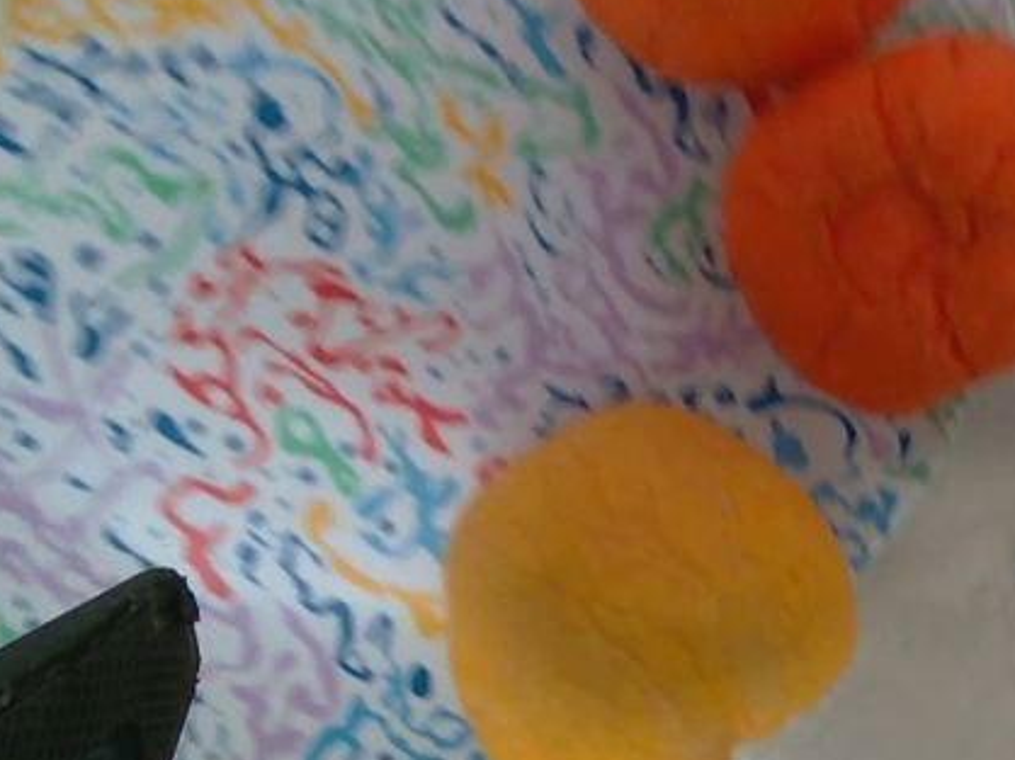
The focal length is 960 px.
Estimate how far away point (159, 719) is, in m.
0.090
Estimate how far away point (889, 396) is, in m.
0.149
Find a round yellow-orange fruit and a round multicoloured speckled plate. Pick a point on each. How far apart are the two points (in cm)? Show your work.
Round yellow-orange fruit: pixel (649, 615), depth ≈ 13.0 cm
Round multicoloured speckled plate: pixel (159, 214), depth ≈ 18.6 cm
Gap in the image plane ≈ 11.3 cm
Depth gap = 18.6 − 13.0 = 5.6 cm
Distance = √(gap in the image plane² + depth gap²) = √(11.3² + 5.6²) = 12.6 cm
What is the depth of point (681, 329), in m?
0.190
